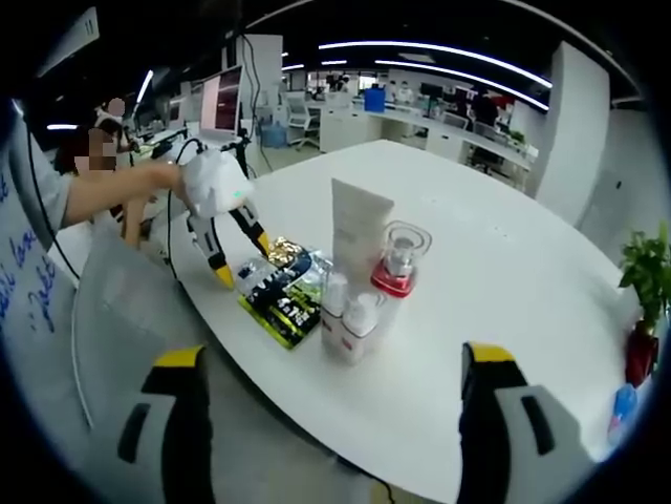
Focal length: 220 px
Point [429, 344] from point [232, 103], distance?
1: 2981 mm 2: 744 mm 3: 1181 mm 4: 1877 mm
2: 744 mm
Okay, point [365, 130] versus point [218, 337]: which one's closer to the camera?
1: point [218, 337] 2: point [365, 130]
1: point [218, 337]
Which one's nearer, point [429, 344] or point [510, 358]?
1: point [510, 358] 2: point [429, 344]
1: point [510, 358]
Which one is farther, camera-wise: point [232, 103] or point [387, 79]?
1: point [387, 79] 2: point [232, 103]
1: point [387, 79]
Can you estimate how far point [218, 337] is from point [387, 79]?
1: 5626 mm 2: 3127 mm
1: 5626 mm
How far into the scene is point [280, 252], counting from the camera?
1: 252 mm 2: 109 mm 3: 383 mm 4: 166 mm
3: 383 mm
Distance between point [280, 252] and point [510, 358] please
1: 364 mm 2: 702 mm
1: 364 mm
